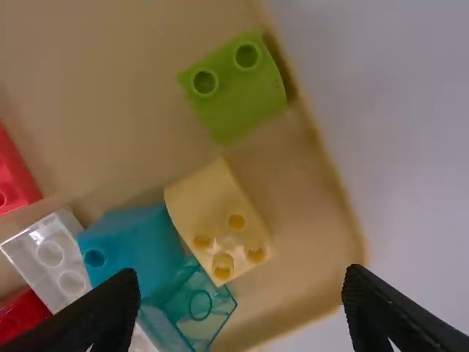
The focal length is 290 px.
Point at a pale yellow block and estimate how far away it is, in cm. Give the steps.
Pixel: (209, 213)
Edge pixels: (190, 176), (247, 271)
Size in pixels = √((247 − 190)² + (271 − 176)²) = 111 px
Physical size ≈ 5.0 cm
Distance from the camera = focal length × physical size ÷ size in pixels = 290 × 5.0 ÷ 111 = 13.1 cm
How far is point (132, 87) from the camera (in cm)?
12.9
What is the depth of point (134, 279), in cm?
8.4
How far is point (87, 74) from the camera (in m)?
0.128
